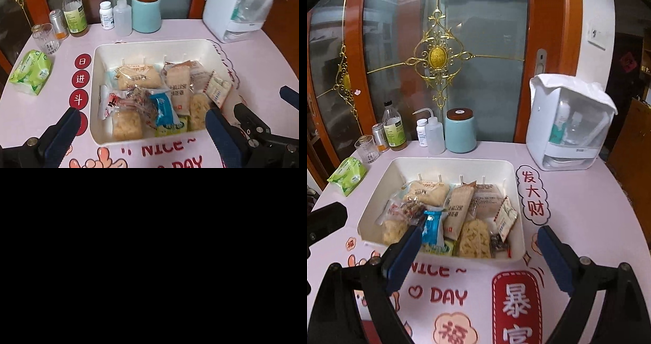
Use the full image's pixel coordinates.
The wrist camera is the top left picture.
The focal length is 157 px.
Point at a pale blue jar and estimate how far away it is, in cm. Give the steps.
Location: (146, 11)
Opposite edges: (132, 11), (160, 10)
Apparent size = √((160 - 132)² + (11 - 10)²) = 28 px
Real size ≈ 9.4 cm
Distance = focal length × real size / apparent size = 157 × 9.4 / 28 = 52.7 cm
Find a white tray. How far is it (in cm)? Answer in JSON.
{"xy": [101, 71], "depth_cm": 39.8}
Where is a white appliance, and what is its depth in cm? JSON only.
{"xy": [239, 0], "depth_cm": 41.2}
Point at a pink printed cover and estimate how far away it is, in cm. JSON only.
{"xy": [46, 114], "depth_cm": 34.2}
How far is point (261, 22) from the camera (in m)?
0.47
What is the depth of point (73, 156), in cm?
28.2
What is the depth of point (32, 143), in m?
0.06
